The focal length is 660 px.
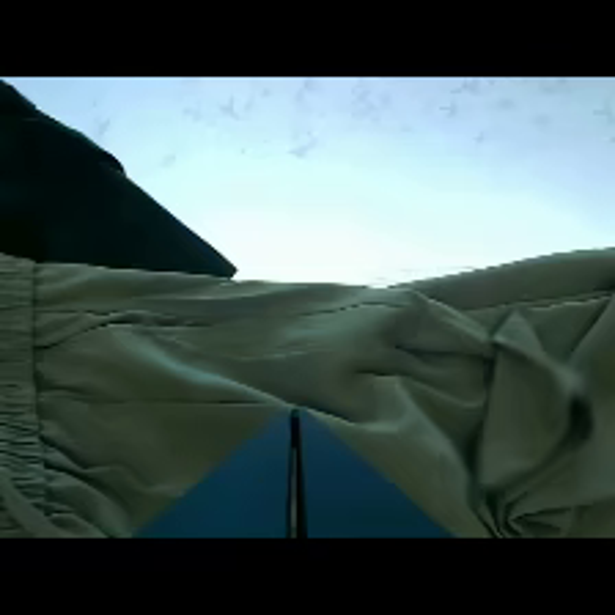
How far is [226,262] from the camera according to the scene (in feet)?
1.673

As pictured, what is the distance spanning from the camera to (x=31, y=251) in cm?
49.2

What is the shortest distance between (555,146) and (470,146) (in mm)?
71

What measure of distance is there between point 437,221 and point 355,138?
0.103 m

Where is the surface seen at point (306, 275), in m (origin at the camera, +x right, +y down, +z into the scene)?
(0.015, -0.033, 0.510)

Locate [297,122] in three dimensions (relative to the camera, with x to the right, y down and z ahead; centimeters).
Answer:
(1.0, -17.0, 57.1)

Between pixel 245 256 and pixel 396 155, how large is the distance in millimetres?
157

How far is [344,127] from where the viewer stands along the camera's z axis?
566 millimetres

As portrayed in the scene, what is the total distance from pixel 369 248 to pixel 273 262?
0.250 feet

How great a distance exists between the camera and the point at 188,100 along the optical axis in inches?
22.88

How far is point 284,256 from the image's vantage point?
1.697 feet

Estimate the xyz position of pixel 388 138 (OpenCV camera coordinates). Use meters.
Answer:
(0.087, -0.153, 0.561)

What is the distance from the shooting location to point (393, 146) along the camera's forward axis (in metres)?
0.558

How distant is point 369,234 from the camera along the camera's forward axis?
52.4 cm

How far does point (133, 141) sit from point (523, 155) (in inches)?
12.96

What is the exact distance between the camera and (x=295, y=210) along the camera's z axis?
0.536 meters

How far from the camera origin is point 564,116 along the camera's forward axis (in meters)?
0.562

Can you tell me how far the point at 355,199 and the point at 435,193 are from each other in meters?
0.065
